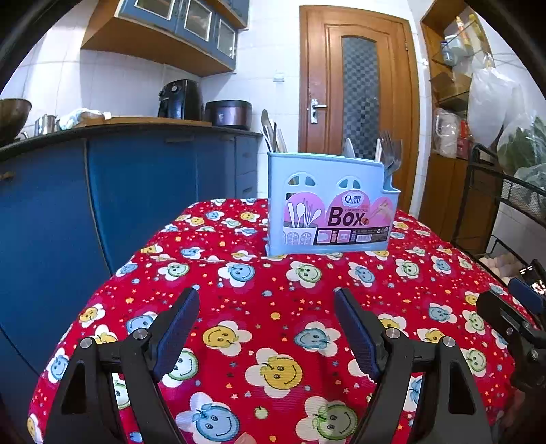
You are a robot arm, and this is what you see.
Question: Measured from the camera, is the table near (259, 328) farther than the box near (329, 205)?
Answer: no

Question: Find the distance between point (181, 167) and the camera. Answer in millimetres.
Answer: 703 mm

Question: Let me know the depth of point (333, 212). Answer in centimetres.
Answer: 25 cm

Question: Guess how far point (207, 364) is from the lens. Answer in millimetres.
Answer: 127 mm

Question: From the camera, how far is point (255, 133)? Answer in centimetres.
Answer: 128 cm

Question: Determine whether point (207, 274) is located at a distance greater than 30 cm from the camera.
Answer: no

